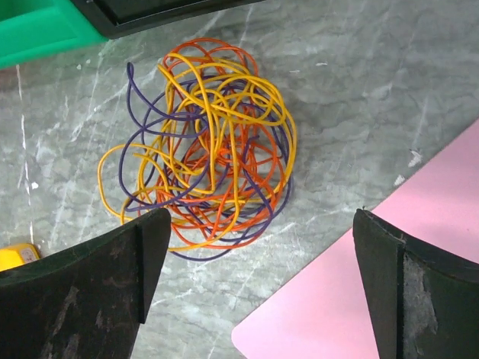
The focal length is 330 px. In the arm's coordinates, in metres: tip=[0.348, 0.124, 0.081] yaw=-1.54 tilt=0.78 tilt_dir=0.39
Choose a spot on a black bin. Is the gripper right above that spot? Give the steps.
Black bin: at (123, 14)
Spot straight below the gripper: (302, 186)
Gap right in the image: about -0.101 m
Gap up in the image: about 0.106 m
Image right, in the arm's axes = (cos(yaw), sin(yaw)) = (cos(-1.54), sin(-1.54)) = (0.031, -1.000)
Image up, in the arm's axes = (-sin(yaw), cos(yaw)) = (1.000, 0.031)
Move = gap right * image right + gap up * image up = -0.101 * (0.031, -1.000) + 0.106 * (1.000, 0.031) = (0.103, 0.104) m
Goal = tip + move = (0.348, 0.124) + (0.103, 0.104) = (0.451, 0.228) m
Length of the move = sqrt(0.103^2 + 0.104^2) = 0.146 m
Lined up (within 0.02 m)? 0.146 >= 0.02, so no
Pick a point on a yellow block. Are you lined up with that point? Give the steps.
Yellow block: at (12, 256)
Spot straight below the gripper: (302, 186)
Gap right in the image: about -0.266 m
Gap up in the image: about -0.077 m
Image right, in the arm's axes = (cos(yaw), sin(yaw)) = (cos(-1.54), sin(-1.54)) = (0.031, -1.000)
Image up, in the arm's axes = (-sin(yaw), cos(yaw)) = (1.000, 0.031)
Move = gap right * image right + gap up * image up = -0.266 * (0.031, -1.000) + (-0.077) * (1.000, 0.031) = (-0.085, 0.264) m
Goal = tip + move = (0.348, 0.124) + (-0.085, 0.264) = (0.263, 0.388) m
Length of the move = sqrt((-0.085)^2 + 0.264^2) = 0.277 m
Lined up (within 0.02 m)? 0.277 >= 0.02, so no
